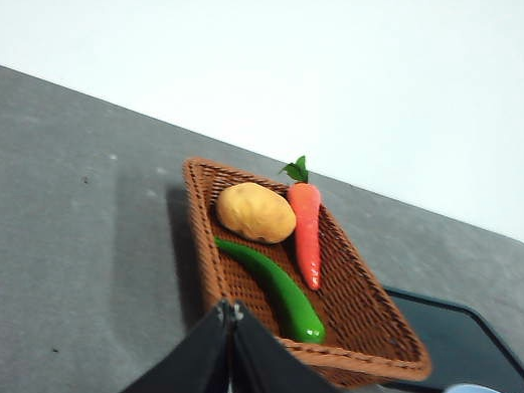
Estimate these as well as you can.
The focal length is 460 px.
As the wrist camera sees it, which direction, right or left, brings the gripper toward contact with the carrot?
Answer:
right
If you slide a sheet of paper up over the printed photo from its bottom edge, which of the potato or the pepper seen at <273, 286> gets hidden first?
Answer:
the pepper
If the photo were flipped upside down, which of the potato or the pepper seen at <273, 286> would end up nearer the bottom edge?
Answer:
the potato
